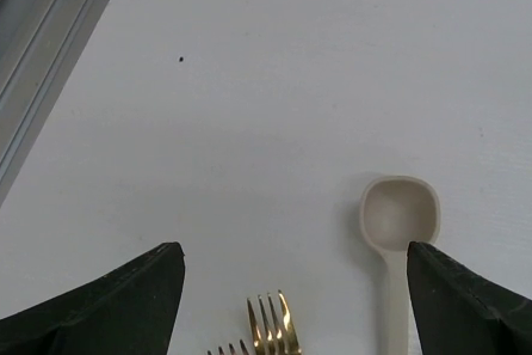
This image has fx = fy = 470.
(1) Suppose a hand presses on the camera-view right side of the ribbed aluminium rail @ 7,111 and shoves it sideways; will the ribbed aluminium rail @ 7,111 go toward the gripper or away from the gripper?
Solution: away from the gripper
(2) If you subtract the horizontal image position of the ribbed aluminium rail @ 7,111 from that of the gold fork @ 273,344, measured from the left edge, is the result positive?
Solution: yes
